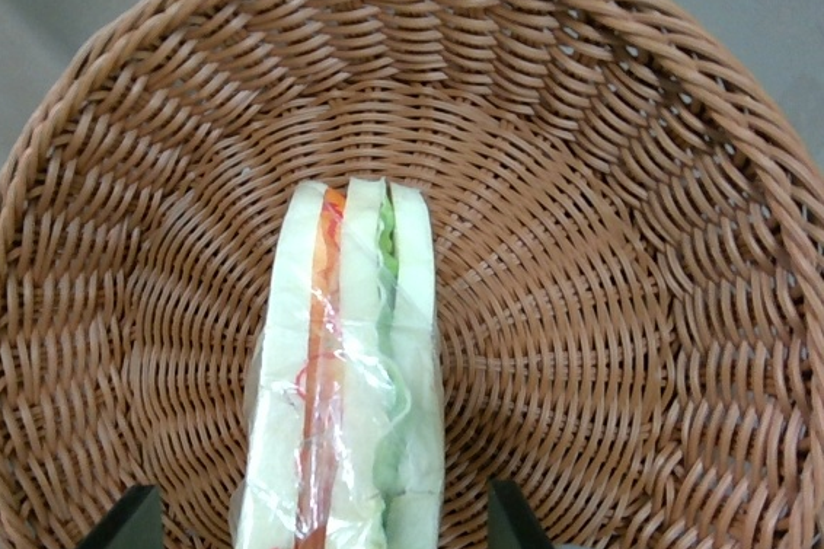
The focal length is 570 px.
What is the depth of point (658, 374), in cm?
19.6
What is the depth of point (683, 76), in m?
0.15
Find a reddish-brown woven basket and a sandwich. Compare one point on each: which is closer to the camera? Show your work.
Reddish-brown woven basket: at (591, 293), depth ≈ 20.5 cm
Sandwich: at (351, 393), depth ≈ 14.2 cm
Depths: 14.2 < 20.5
Closer to the camera: sandwich
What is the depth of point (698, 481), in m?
0.18
